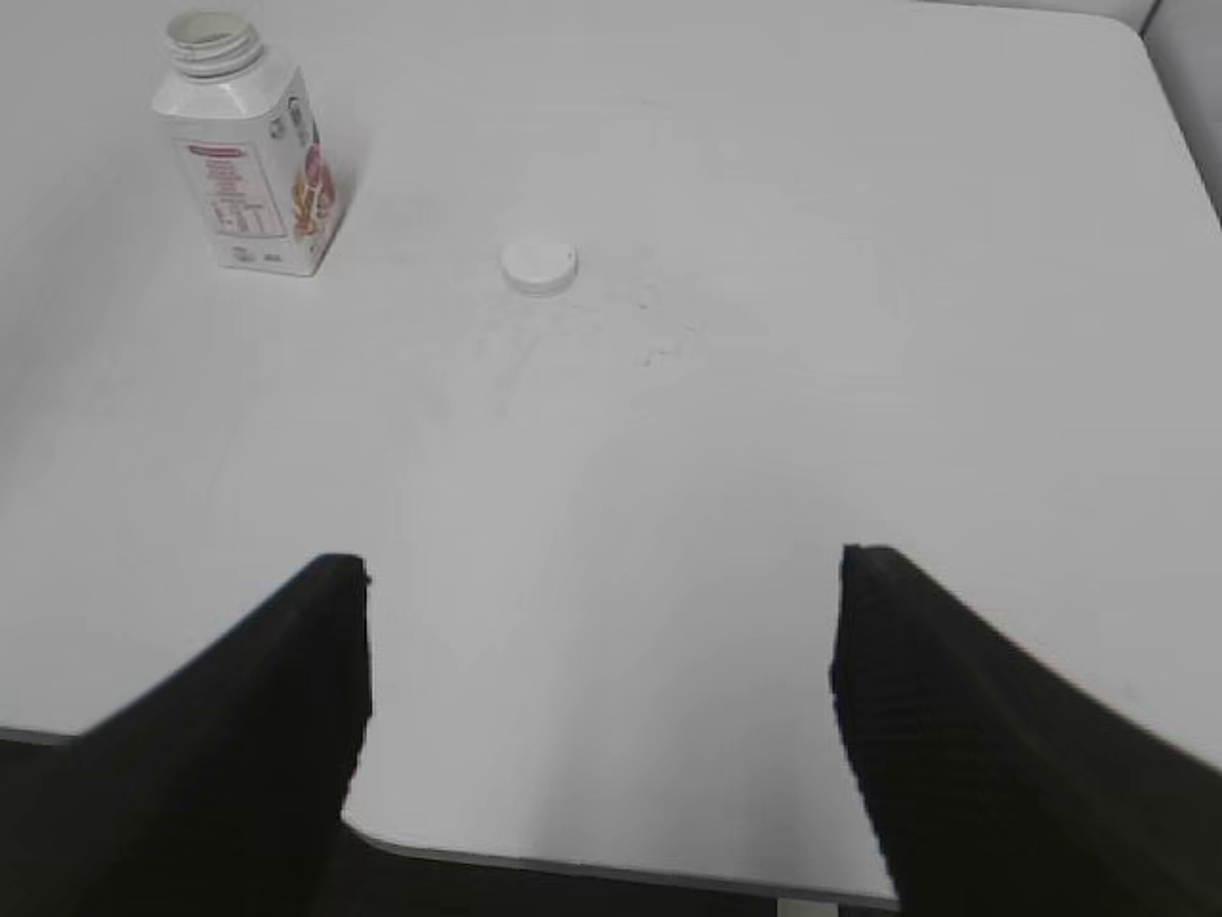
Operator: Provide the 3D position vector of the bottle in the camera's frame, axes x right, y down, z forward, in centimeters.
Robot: (-16.8, -14.0, 41.3)
